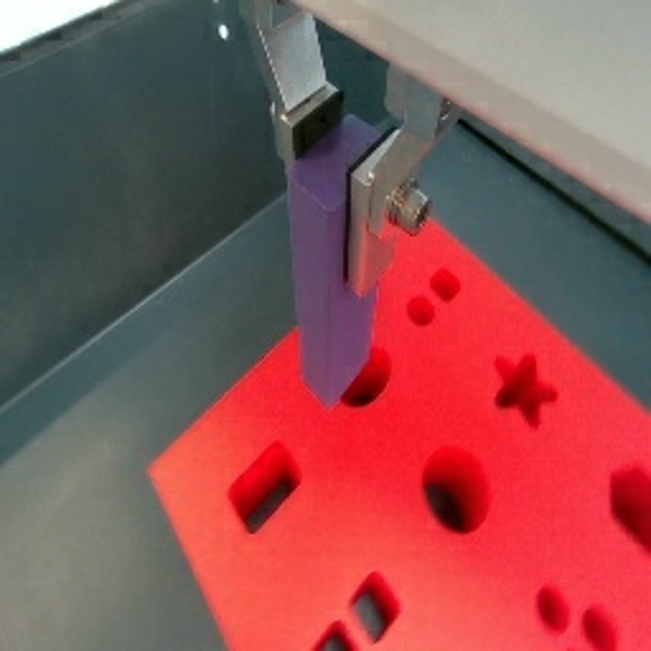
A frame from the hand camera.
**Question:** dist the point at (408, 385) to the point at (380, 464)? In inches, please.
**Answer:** Approximately 1.6 inches.

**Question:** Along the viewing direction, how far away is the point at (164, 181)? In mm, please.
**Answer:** Approximately 308 millimeters.

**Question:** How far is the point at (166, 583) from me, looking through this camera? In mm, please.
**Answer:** Approximately 237 millimeters.

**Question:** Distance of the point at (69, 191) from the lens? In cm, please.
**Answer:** Approximately 27.1 centimeters.

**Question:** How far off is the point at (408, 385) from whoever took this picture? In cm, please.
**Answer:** Approximately 23.5 centimeters.

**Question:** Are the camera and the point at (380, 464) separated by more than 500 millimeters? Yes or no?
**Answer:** No.

